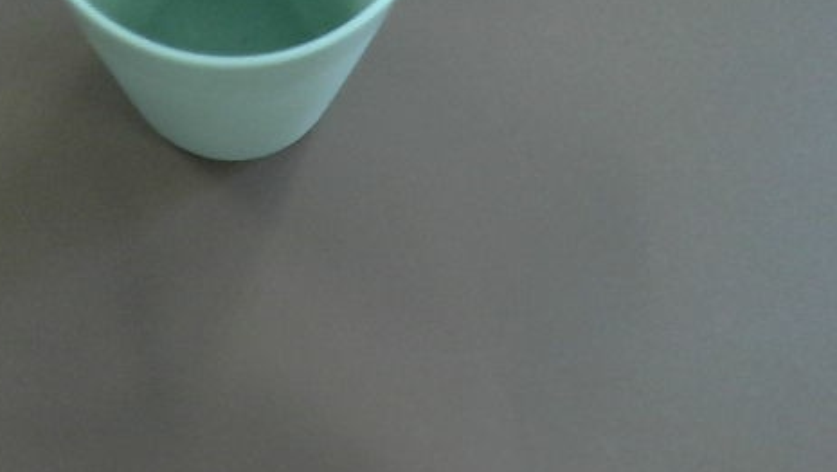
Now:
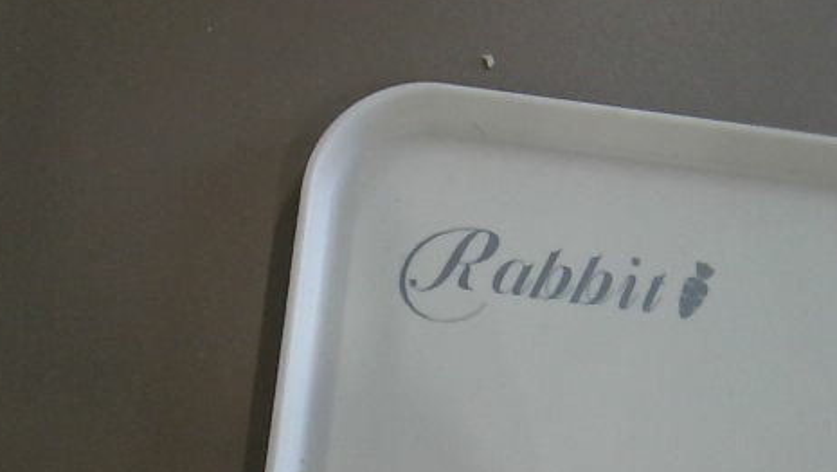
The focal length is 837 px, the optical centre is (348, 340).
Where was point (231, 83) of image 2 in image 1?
out of view
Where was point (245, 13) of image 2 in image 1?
out of view
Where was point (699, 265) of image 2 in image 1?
out of view
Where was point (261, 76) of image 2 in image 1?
out of view
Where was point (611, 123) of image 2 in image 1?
out of view
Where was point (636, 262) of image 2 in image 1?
out of view
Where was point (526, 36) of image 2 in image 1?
out of view
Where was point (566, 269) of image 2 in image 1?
out of view
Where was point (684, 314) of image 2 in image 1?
out of view
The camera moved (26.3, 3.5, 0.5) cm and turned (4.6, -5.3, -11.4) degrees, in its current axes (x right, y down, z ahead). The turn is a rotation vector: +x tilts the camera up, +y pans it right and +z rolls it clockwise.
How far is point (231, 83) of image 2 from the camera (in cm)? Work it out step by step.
Match in image 1: out of view, so can't triangulate
Depth by eye ~ 23.8 cm
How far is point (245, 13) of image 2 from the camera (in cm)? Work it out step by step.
Match in image 1: out of view, so can't triangulate
Depth by eye ~ 24.2 cm
